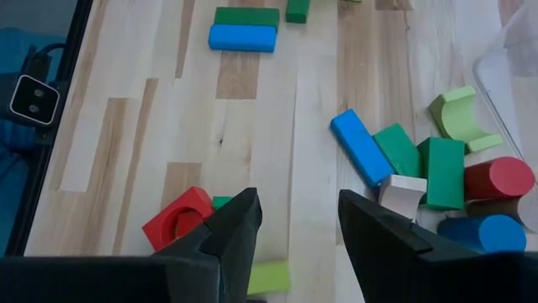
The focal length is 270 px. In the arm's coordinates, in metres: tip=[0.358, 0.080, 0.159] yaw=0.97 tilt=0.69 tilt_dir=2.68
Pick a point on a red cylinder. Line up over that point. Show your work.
Red cylinder: pixel (499, 178)
Spot straight below the gripper: (304, 225)
Gap right in the picture ≈ 0.146 m
Gap up in the picture ≈ 0.028 m
Picture right, in the arm's axes = (cos(yaw), sin(yaw)) = (cos(0.97), sin(0.97)) = (0.565, 0.825)
Picture up, in the arm's axes = (-sin(yaw), cos(yaw)) = (-0.825, 0.565)
Move = gap right × picture right + gap up × picture up = 0.146 × (0.565, 0.825) + 0.028 × (-0.825, 0.565) = (0.059, 0.136) m
Target = tip + move = (0.358, 0.080) + (0.059, 0.136) = (0.417, 0.216) m
Length of the move = √(0.059² + 0.136²) = 0.148 m
Lined up before the move (within 0.02 m)? 0.148 ≥ 0.02, so no
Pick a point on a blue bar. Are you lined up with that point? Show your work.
Blue bar: pixel (249, 38)
Spot straight below the gripper: (304, 225)
Gap right in the picture ≈ -0.055 m
Gap up in the picture ≈ 0.201 m
Picture right, in the arm's axes = (cos(yaw), sin(yaw)) = (cos(0.97), sin(0.97)) = (0.565, 0.825)
Picture up, in the arm's axes = (-sin(yaw), cos(yaw)) = (-0.825, 0.565)
Move = gap right × picture right + gap up × picture up = -0.055 × (0.565, 0.825) + 0.201 × (-0.825, 0.565) = (-0.197, 0.068) m
Target = tip + move = (0.358, 0.080) + (-0.197, 0.068) = (0.161, 0.148) m
Length of the move = √((-0.197)² + 0.068²) = 0.208 m
Lined up (within 0.02 m)? 0.208 ≥ 0.02, so no
